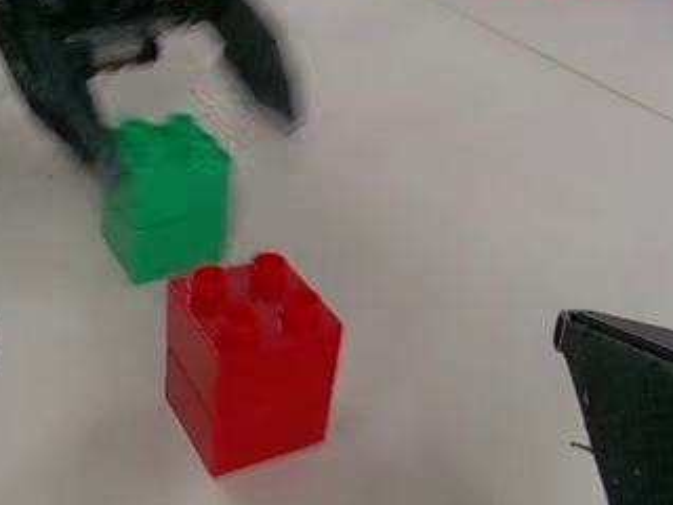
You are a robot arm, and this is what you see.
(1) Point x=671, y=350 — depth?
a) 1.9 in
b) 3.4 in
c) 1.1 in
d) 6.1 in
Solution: b)
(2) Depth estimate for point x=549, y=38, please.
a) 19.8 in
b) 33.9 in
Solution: a)
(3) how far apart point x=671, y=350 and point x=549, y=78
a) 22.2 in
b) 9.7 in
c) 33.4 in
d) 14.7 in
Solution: d)
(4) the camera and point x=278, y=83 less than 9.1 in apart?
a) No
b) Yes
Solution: a)
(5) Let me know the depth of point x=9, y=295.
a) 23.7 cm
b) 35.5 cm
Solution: a)
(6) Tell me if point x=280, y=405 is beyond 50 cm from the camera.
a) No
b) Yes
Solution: a)
